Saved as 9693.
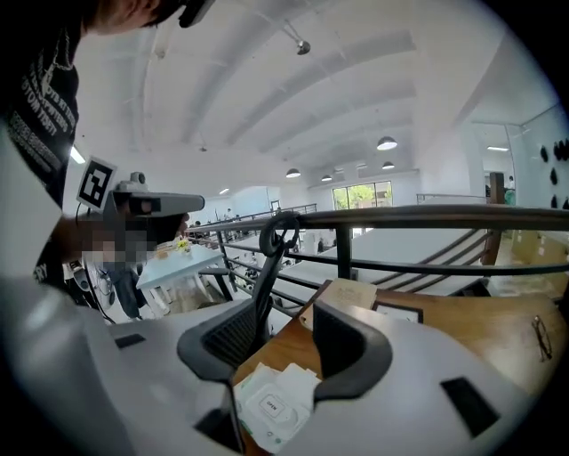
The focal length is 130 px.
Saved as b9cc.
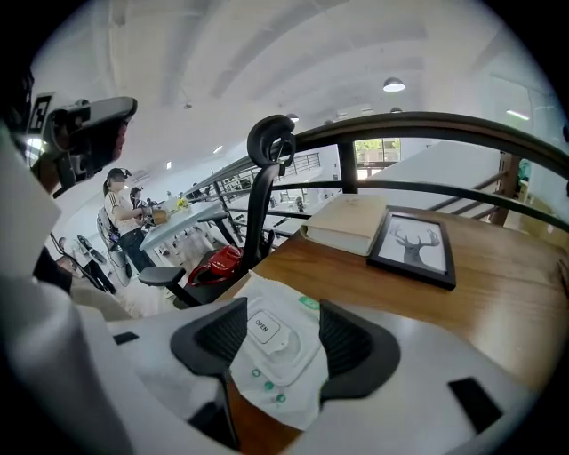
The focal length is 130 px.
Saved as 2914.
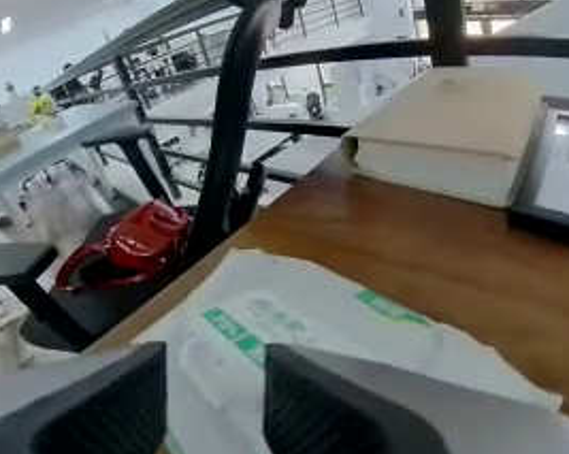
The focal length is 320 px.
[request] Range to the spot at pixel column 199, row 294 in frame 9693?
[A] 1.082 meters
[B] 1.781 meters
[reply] B
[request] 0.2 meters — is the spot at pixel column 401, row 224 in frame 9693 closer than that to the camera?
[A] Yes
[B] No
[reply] B
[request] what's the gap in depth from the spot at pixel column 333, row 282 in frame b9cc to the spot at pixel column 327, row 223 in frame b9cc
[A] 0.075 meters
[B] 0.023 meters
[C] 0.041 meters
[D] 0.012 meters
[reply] A
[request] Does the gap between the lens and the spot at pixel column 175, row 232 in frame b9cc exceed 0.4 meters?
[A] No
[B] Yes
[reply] B
